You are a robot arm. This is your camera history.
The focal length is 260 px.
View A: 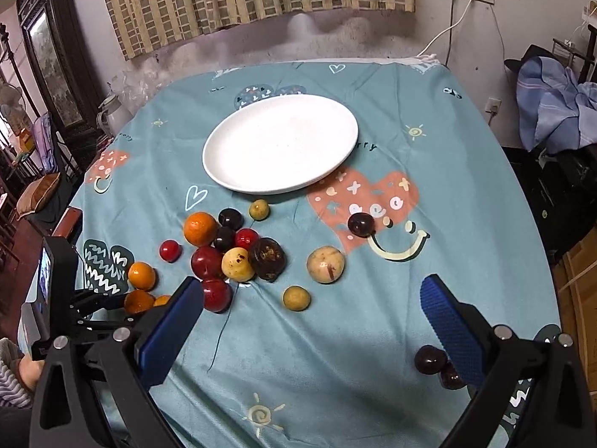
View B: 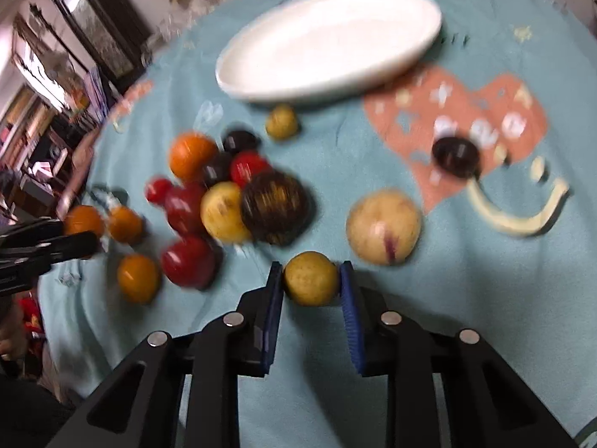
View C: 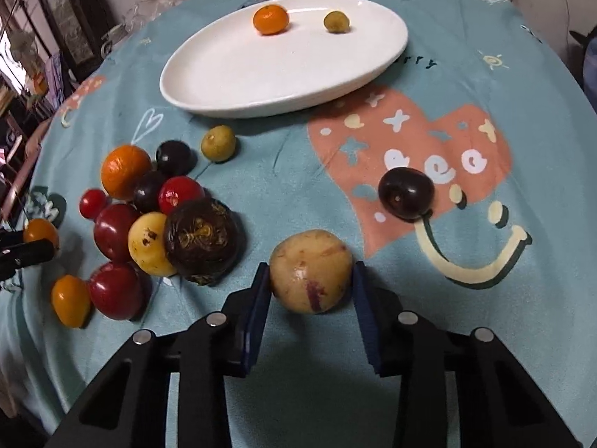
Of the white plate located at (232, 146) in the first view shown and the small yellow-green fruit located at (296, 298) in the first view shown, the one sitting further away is the white plate.
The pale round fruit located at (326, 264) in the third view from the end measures 0.040 m across.
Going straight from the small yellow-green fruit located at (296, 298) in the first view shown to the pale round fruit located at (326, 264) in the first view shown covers 0.047 m.
